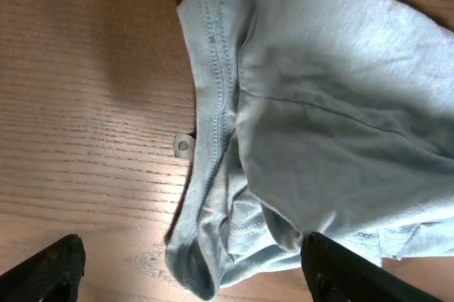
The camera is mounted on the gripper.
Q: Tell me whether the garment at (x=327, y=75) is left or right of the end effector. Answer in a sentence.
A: The lateral correction needed for the garment at (x=327, y=75) is to the right.
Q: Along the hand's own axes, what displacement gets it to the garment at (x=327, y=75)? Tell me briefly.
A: It's 78mm right, 42mm up and 90mm forward.
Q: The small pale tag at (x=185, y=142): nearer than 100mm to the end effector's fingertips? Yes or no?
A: yes
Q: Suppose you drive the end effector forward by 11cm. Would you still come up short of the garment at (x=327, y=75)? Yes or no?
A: no
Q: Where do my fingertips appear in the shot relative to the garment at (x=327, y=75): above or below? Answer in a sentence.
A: The fingertips appear below the garment at (x=327, y=75) in the shot.
